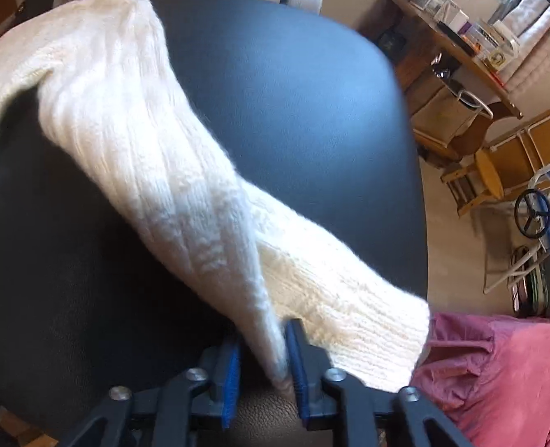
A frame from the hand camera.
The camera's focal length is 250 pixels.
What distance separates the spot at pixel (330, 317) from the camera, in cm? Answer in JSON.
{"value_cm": 10.9}
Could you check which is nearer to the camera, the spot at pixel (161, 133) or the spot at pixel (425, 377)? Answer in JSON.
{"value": "spot at pixel (161, 133)"}
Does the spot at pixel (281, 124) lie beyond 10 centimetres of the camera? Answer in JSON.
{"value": true}
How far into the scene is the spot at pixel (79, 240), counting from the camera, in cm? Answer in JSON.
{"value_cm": 10.9}
